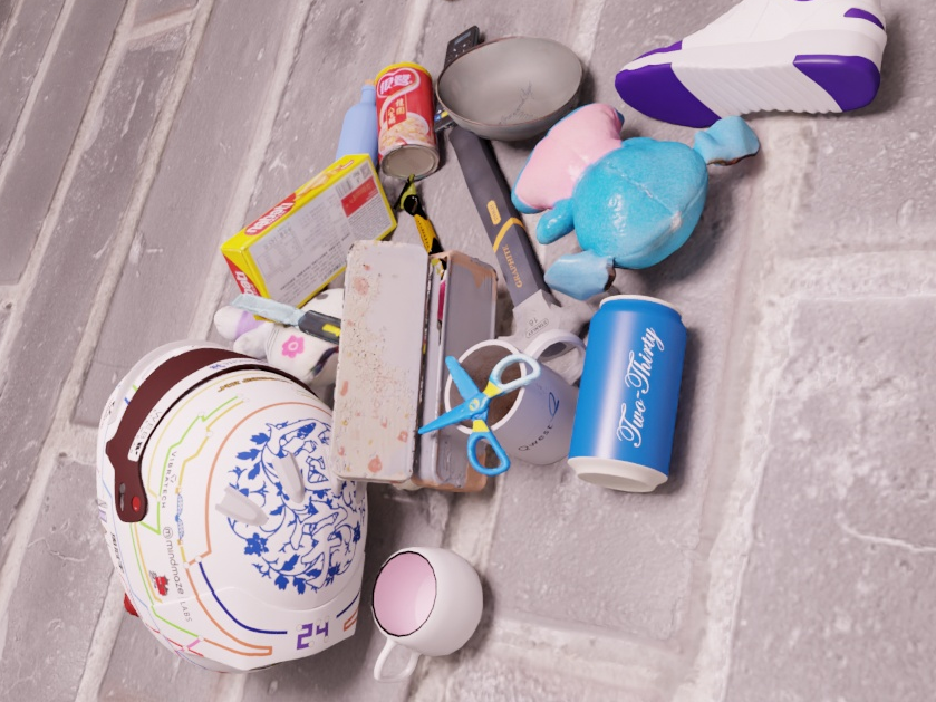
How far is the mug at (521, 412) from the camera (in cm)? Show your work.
Edges: (441, 401), (577, 401)
True span ≈ 11.7 cm
Span in pixels = 577 − 441 = 136 px
Focal length ≈ 1020 px
Distance = focal length × true span / span in pixels = 1020 × 11.7 / 136 = 87.8 cm
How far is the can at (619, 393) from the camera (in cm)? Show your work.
Edges: (644, 295), (614, 489)
True span ≈ 15.9 cm
Span in pixels = √((644 − 614)² + (489 − 295)²) = 196 px
Distance = focal length × true span / span in pixels = 1020 × 15.9 / 196 = 82.7 cm
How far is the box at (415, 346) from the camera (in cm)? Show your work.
Edges: (421, 246), (405, 489)
True span ≈ 21.7 cm
Span in pixels = √((421 − 405)² + (489 − 246)²) = 244 px
Distance = focal length × true span / span in pixels = 1020 × 21.7 / 244 = 90.7 cm
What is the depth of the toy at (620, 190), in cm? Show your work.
Edges: (529, 156), (754, 154)
True span ≈ 19.7 cm
Span in pixels = √((754 − 529)² + (156 − 154)²) = 225 px
Distance = focal length × true span / span in pixels = 1020 × 19.7 / 225 = 89.3 cm
